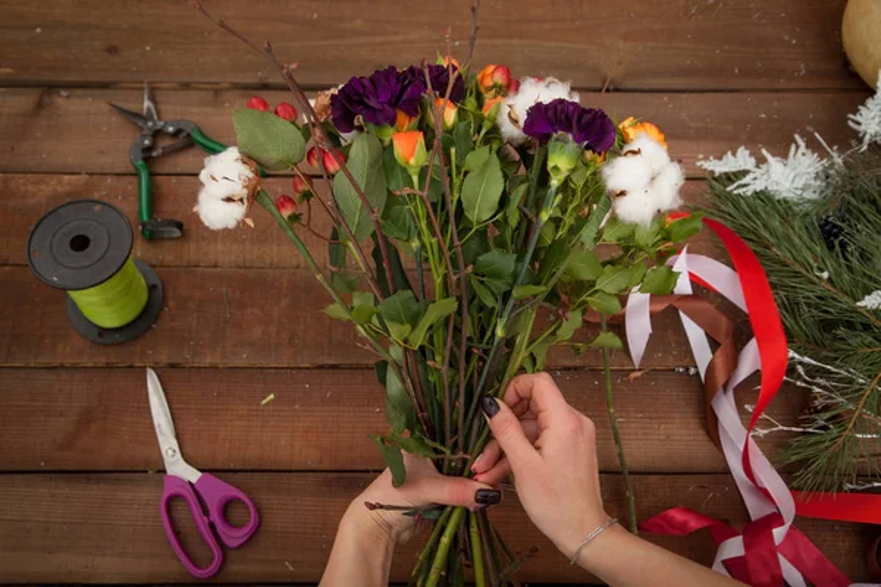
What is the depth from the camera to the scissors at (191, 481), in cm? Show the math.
Edges: (146, 374), (259, 525)
Actual span parallel to the image plane: about 18.8 cm
Span in the image = sqrt((259 - 146)^2 + (525 - 374)^2) = 189 px
Focal length: about 710 px
Distance from the camera = focal length * actual span / span in the image = 710 * 18.8 / 189 = 70.6 cm
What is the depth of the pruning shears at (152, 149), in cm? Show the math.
Edges: (145, 83), (182, 233)
Actual span parallel to the image plane: about 17.6 cm
Span in the image = sqrt((182 - 145)^2 + (233 - 83)^2) = 154 px
Distance from the camera = focal length * actual span / span in the image = 710 * 17.6 / 154 = 81.1 cm
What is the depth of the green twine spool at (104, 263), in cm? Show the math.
Edges: (53, 208), (144, 332)
Actual span parallel to the image plane: about 14.1 cm
Span in the image = sqrt((144 - 53)^2 + (332 - 208)^2) = 154 px
Distance from the camera = focal length * actual span / span in the image = 710 * 14.1 / 154 = 65.0 cm
